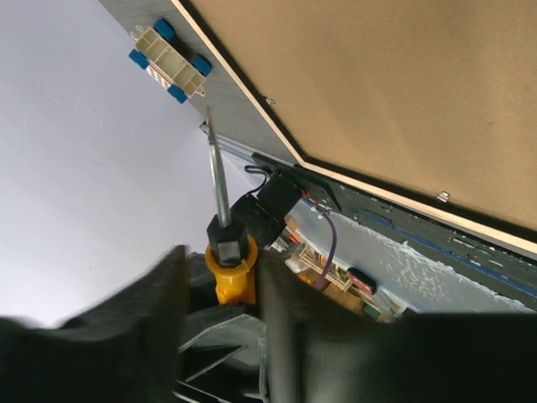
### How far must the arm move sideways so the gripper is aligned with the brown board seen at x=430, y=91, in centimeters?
Right 12.5 cm

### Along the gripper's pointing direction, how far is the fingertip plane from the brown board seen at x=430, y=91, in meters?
0.112 m

